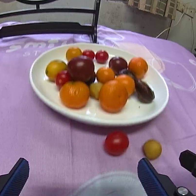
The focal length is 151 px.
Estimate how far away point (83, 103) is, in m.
0.22
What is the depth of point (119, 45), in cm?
40.6
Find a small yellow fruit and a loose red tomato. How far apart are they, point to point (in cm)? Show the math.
Small yellow fruit: pixel (152, 149), depth ~ 17.9 cm
Loose red tomato: pixel (116, 143), depth ~ 17.5 cm
Offset in the image plane ~ 5.1 cm
Depth offset = 17.9 - 17.5 = 0.4 cm
Total distance = sqrt(offset in the image plane**2 + depth offset**2) = sqrt(5.1**2 + 0.4**2) = 5.1 cm
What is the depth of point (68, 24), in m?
0.39
